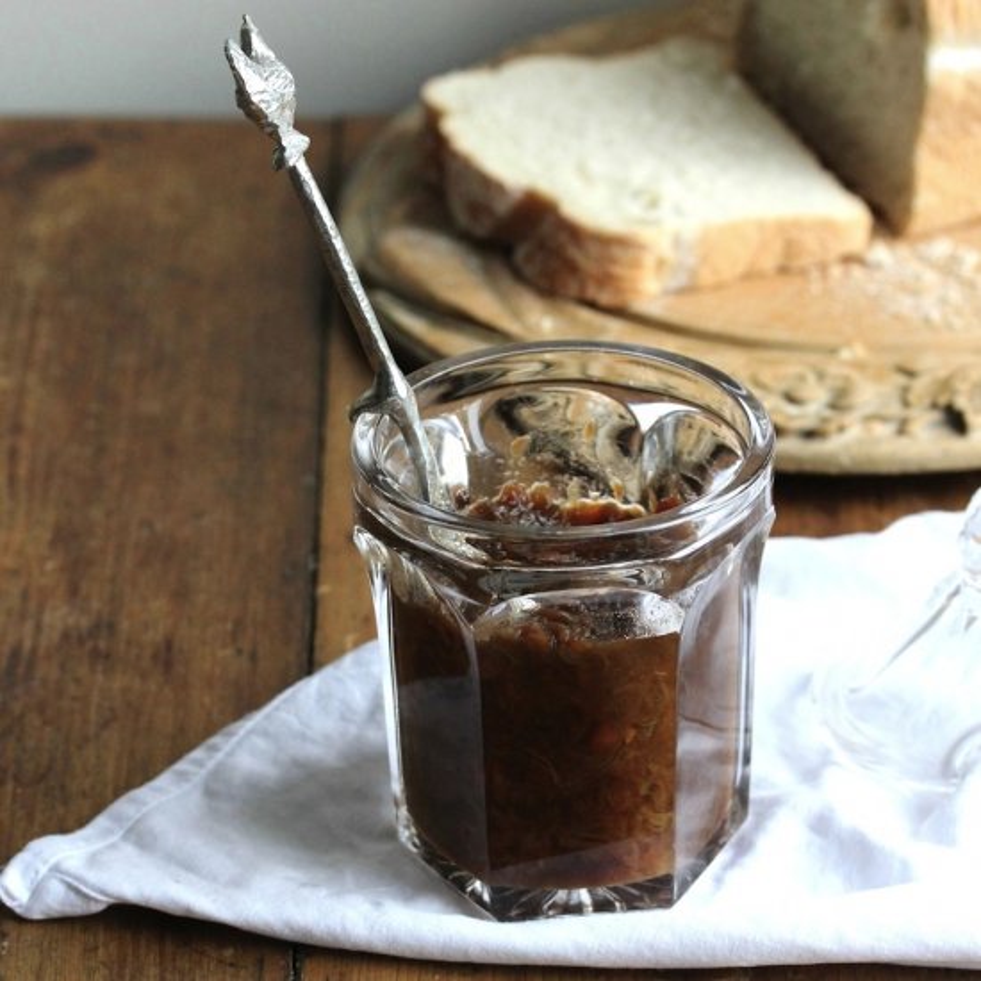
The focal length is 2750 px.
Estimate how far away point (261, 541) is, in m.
0.635
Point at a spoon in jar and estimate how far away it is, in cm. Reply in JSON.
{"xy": [275, 123], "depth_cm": 46.7}
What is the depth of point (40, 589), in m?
0.616
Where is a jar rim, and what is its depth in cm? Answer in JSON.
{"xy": [575, 534], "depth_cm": 46.2}
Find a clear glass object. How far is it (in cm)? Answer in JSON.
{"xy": [568, 621], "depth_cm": 47.7}
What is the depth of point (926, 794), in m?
0.531
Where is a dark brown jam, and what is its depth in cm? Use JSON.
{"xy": [539, 726], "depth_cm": 48.8}
